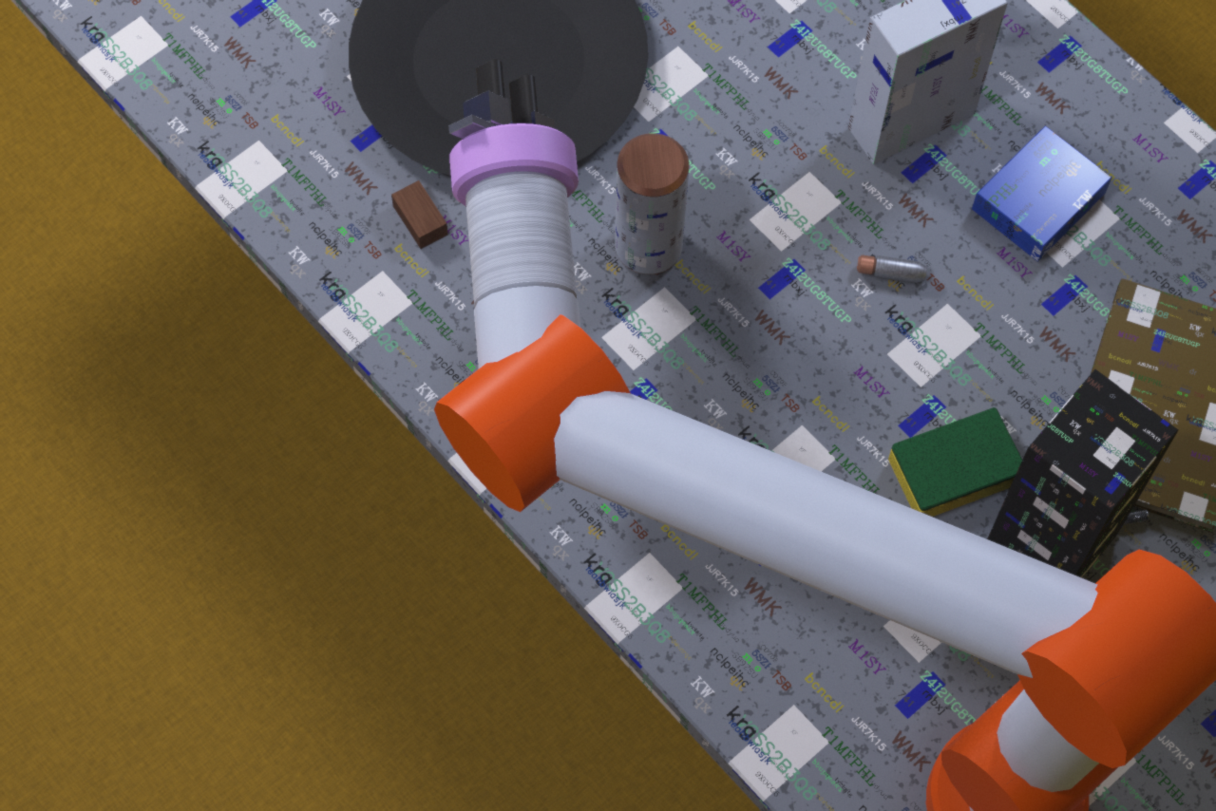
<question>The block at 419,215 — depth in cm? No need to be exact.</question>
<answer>The depth is 184 cm.</answer>
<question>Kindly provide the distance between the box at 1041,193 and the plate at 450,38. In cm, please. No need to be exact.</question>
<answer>My estimate is 49 cm.</answer>
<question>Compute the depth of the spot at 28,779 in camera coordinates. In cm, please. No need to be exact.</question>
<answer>233 cm.</answer>
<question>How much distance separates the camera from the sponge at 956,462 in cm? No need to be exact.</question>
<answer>I'd estimate 175 cm.</answer>
